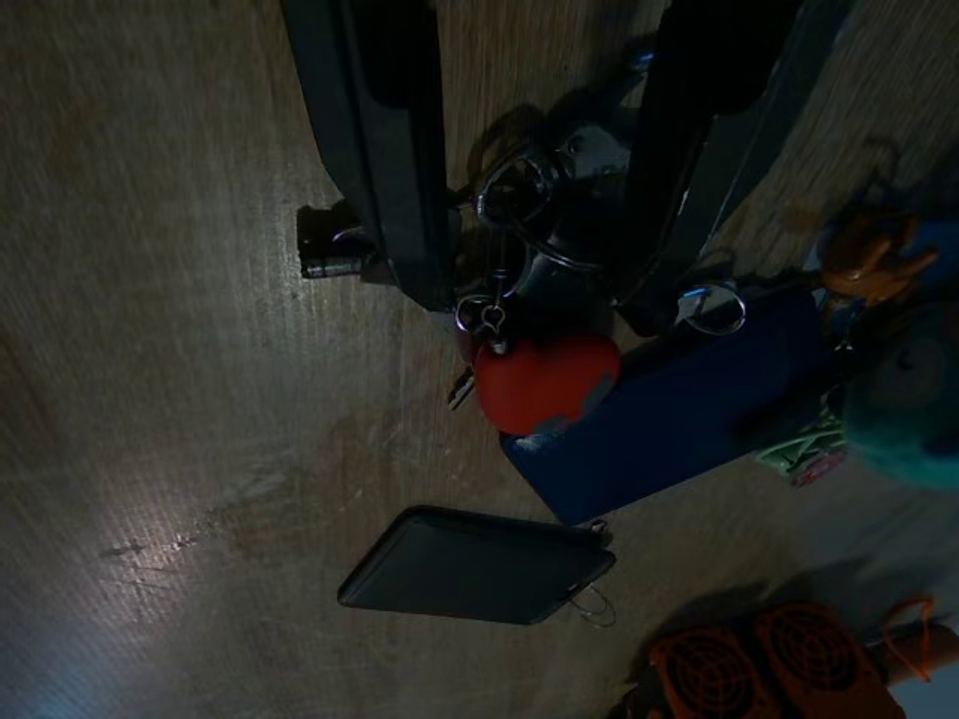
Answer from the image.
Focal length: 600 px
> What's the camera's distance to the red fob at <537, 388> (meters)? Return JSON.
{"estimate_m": 0.155}
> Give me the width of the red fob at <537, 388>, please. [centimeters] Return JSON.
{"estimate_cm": 3.9}
